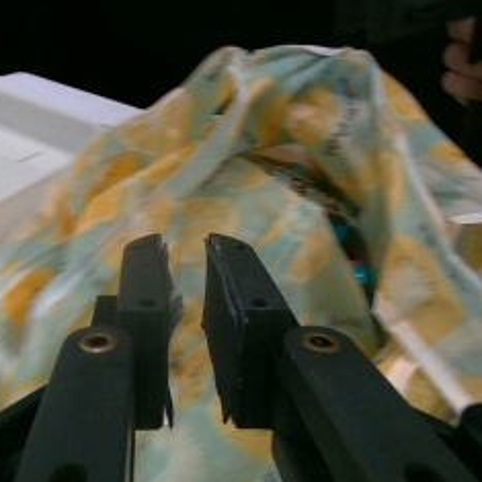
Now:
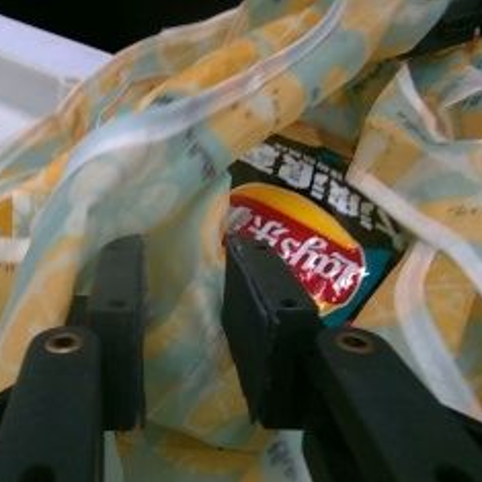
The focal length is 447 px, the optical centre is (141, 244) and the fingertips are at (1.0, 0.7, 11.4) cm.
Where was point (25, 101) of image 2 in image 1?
[67, 142]
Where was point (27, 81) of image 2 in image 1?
[69, 127]
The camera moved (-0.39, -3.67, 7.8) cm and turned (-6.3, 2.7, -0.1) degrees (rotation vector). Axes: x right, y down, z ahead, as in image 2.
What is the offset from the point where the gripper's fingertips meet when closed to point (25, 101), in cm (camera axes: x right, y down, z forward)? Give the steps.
In image 1: (67, 142)
Lens distortion: small
With the camera's turn undone = (67, 142) rotated by (6.3, -2.7, 0.1) degrees = (43, 87)
Parallax in x = 43 - 25 = 18 px
Pixels from centre = 43 - 141 = -98 px
Depth = (focal length * move right - pixels from centre * move ahead) / parallax = (447 * (-0.39) - (-98) * 7.8) / 18 = (-174.33 - (-764.4)) / 18 = 590.07 / 18 = 32.8 cm
Right of the camera = (x - centre x) * depth / focal length = (25 - 141) * 32.8 / 447 = -8.5 cm
Down from the camera = (y - centre y) * depth / focal length = (101 - 244) * 32.8 / 447 = -10.5 cm
From the fingertips = (right, down, depth) - fingertips = (-8.5, -10.5, 32.8) - (1.0, 0.7, 11.4) = (-9.5, -11.2, 21.4) cm
Between the fingers? no
